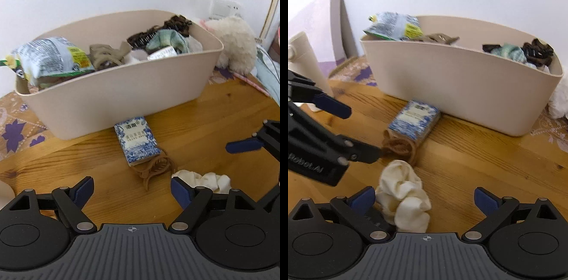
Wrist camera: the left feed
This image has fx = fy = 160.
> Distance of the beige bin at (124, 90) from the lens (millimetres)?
176 mm
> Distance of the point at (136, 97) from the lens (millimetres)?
194 mm
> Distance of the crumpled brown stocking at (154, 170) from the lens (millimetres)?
203 mm
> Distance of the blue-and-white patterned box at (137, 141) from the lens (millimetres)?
214 mm
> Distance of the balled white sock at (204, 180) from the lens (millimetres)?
188 mm
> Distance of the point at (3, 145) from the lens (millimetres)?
211 mm
